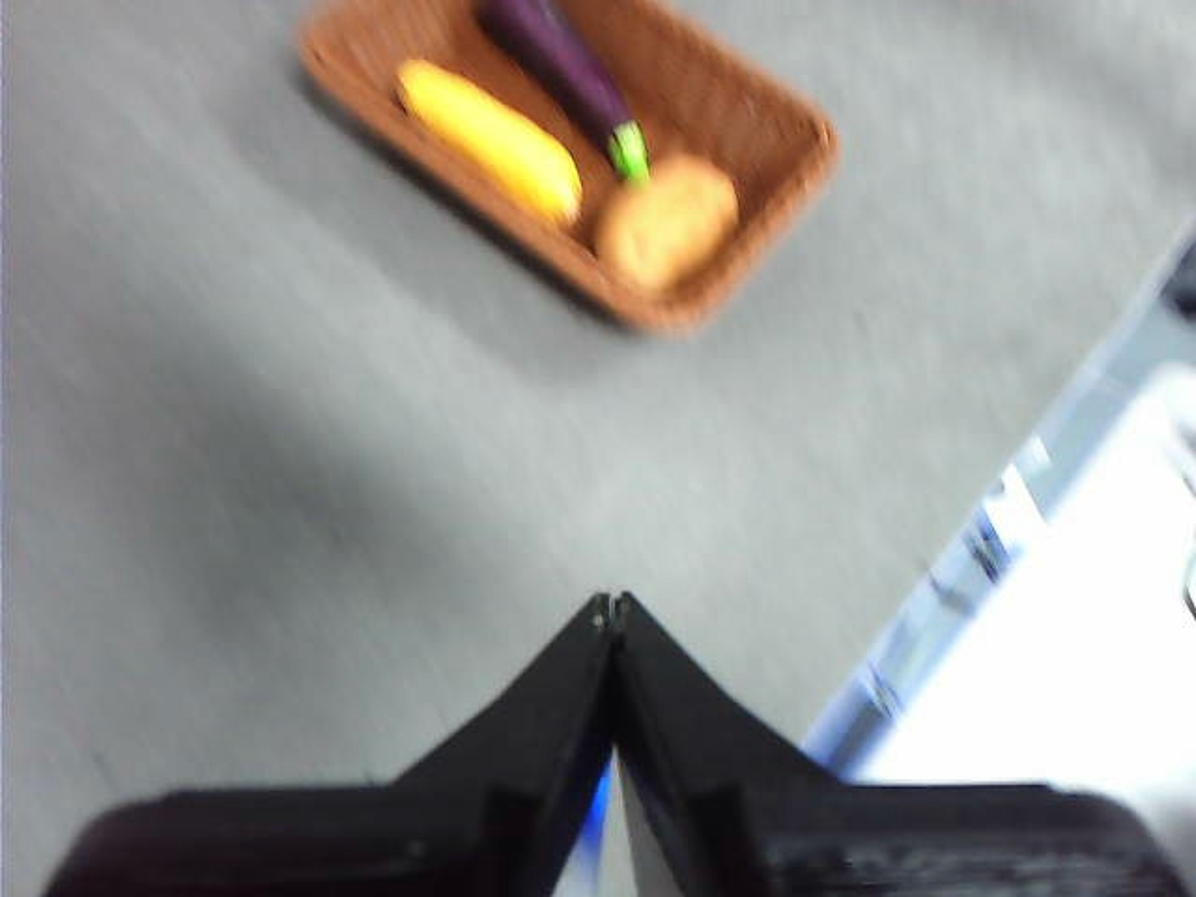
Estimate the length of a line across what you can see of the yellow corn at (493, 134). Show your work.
Actual size ≈ 3.7 cm
Opposite edges: (475, 159), (511, 111)
Size in the image = √((511 − 475)² + (159 − 111)²) = 60 px
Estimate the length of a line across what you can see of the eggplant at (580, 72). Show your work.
Actual size ≈ 3.5 cm
Opposite edges: (555, 97), (596, 58)
Size in the image = √((596 − 555)² + (97 − 58)²) = 57 px
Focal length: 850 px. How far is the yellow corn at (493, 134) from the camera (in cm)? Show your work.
Distance = focal length × actual size ÷ size in the image = 850 × 3.7 ÷ 60 = 52.4 cm
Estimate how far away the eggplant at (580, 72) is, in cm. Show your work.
Distance = focal length × actual size ÷ size in the image = 850 × 3.5 ÷ 57 = 52.2 cm
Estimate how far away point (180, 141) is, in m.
0.571
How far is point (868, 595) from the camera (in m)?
0.469
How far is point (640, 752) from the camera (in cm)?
9.7
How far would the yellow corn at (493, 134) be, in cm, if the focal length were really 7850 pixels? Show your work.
Distance = focal length × actual size ÷ size in the image = 7850 × 3.7 ÷ 60 = 484.1 cm
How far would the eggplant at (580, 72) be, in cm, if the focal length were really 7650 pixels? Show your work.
Distance = focal length × actual size ÷ size in the image = 7650 × 3.5 ÷ 57 = 469.7 cm
